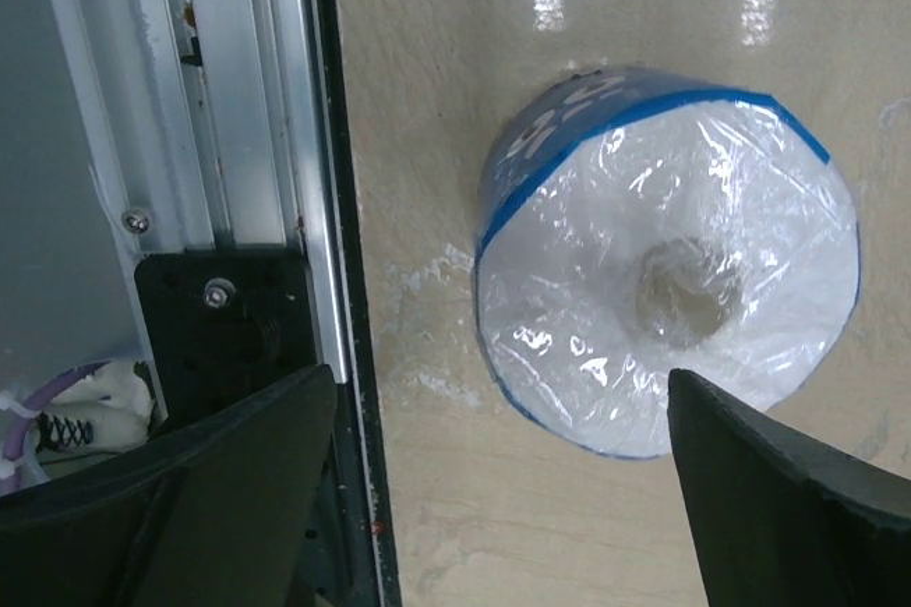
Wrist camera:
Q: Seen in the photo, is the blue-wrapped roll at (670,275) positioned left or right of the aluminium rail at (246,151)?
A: right
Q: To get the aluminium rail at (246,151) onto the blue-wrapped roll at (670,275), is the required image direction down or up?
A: down
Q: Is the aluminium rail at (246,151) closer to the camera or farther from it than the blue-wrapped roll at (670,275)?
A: farther
